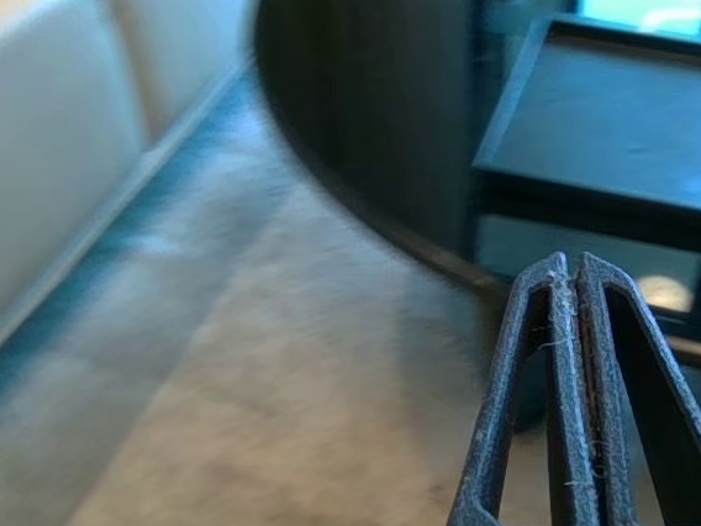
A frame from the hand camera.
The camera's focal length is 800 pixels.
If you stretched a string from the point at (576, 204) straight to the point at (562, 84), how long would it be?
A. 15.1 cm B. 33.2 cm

A

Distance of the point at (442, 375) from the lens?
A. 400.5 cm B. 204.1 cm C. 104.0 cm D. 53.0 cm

C

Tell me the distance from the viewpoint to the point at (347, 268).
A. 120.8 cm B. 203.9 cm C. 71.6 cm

A

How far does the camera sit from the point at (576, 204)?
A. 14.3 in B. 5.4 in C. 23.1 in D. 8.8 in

C

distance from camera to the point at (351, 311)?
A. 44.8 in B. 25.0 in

A

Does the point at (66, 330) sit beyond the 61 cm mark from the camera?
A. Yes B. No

A

